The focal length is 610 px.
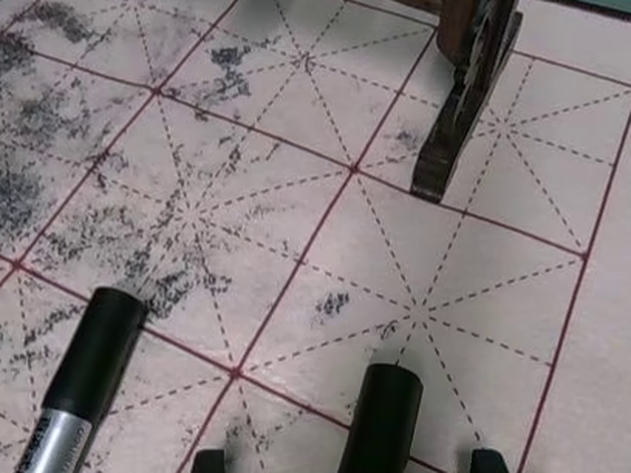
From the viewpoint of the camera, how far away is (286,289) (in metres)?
0.229

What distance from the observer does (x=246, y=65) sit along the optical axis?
0.294m

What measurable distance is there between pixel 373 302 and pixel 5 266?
144mm

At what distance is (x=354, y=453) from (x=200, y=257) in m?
0.099

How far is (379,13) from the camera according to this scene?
0.314 m

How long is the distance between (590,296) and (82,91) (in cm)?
23.7

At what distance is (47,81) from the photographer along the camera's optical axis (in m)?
0.293

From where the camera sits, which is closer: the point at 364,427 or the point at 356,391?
the point at 364,427

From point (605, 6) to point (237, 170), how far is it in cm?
20.6

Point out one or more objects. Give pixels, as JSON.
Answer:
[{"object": "water-based marker", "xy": [381, 418]}]

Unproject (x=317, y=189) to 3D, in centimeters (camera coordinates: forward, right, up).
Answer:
(25.3, 0.1, 1.9)

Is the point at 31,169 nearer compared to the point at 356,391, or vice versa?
the point at 356,391

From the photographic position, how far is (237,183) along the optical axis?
255mm

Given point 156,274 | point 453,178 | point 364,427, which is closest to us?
point 364,427

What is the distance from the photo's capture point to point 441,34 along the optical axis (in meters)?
0.241

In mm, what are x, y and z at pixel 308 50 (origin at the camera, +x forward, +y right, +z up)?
(299, -3, 89)

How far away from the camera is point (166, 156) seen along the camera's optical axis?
0.264 metres

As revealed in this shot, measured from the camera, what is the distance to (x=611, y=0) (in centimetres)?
31.6
